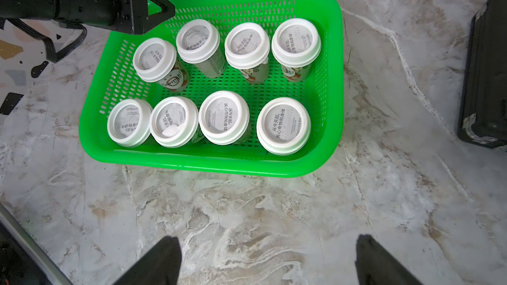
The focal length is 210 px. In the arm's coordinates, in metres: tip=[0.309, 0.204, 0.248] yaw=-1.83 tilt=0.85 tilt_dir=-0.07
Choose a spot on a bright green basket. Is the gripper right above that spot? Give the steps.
Bright green basket: pixel (219, 167)
Going straight down, the gripper lands at: (302, 223)
Offset right in the image ≈ -0.088 m
Offset up in the image ≈ 0.059 m
Image right, in the arm's axes = (cos(yaw), sin(yaw)) = (cos(-1.83), sin(-1.83)) = (-0.256, -0.967)
Image up, in the arm's axes = (-sin(yaw), cos(yaw)) = (0.967, -0.256)
Move = offset right × image right + offset up × image up = -0.088 × (-0.256, -0.967) + 0.059 × (0.967, -0.256) = (0.080, 0.070) m
Goal = tip + move = (0.309, 0.204) + (0.080, 0.070) = (0.389, 0.274) m
Length of the move = √(0.080² + 0.070²) = 0.106 m
Lined up (within 0.02 m)? 0.106 ≥ 0.02, so no
